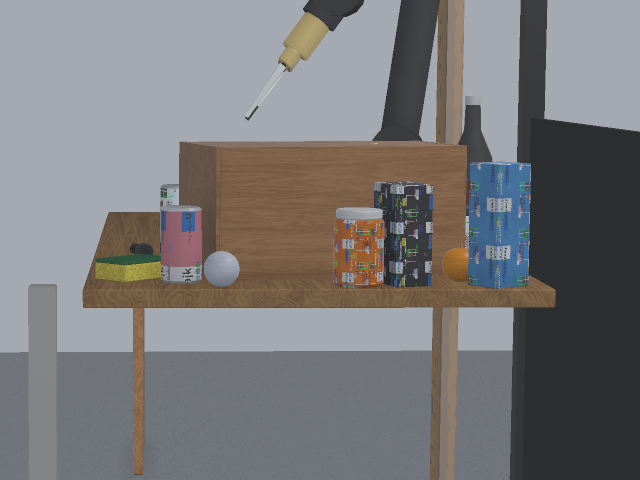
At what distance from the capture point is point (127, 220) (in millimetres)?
3917

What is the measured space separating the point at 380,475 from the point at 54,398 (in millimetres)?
1052

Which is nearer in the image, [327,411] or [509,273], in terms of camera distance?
[509,273]

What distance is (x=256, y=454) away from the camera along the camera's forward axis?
5517 millimetres

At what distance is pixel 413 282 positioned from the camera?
9.106 feet

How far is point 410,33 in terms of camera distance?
3.312 metres

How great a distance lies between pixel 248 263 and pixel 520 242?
0.444 meters

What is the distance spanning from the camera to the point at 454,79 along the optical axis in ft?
15.780

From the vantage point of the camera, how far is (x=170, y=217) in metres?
2.771

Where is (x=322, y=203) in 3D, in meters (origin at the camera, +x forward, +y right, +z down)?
(2.858, 0.004, -0.060)

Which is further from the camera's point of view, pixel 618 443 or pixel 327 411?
pixel 327 411

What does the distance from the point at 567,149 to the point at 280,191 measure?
1.197m

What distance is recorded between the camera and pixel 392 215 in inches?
108.96

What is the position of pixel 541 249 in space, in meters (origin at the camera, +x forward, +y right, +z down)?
(4.105, 0.527, 0.023)

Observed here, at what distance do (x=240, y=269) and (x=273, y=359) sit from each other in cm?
453.0

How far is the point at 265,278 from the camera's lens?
9.296ft

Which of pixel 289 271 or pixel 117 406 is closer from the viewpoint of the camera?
pixel 289 271
